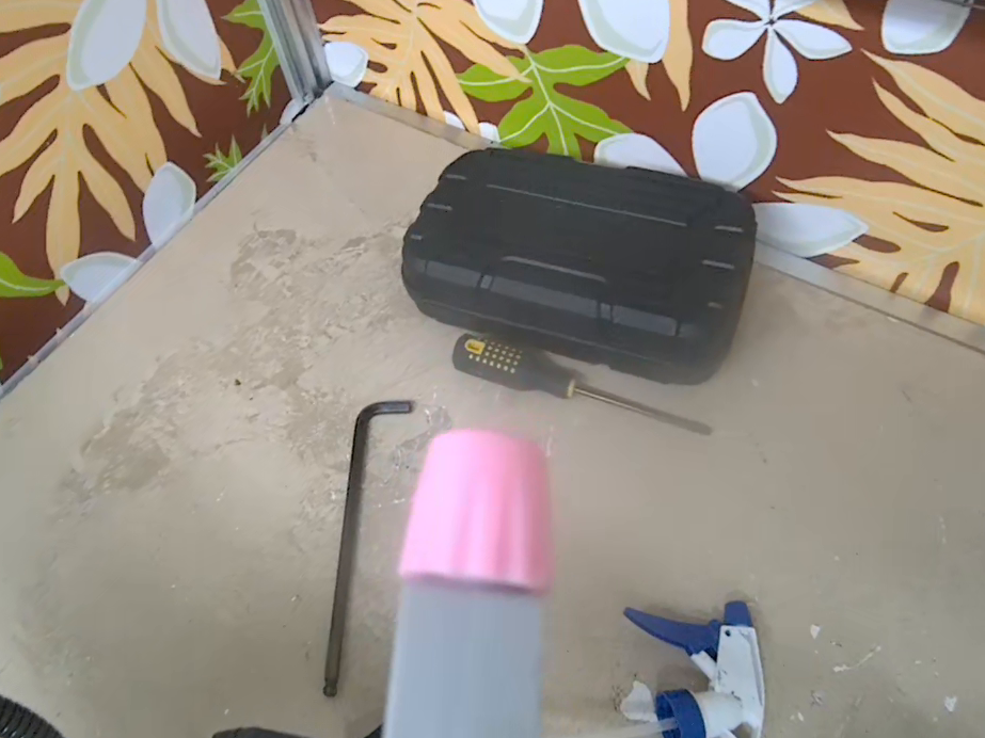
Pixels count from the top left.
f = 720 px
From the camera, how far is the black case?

about 51.1 centimeters

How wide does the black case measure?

about 14.4 centimeters

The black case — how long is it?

about 24.6 centimeters

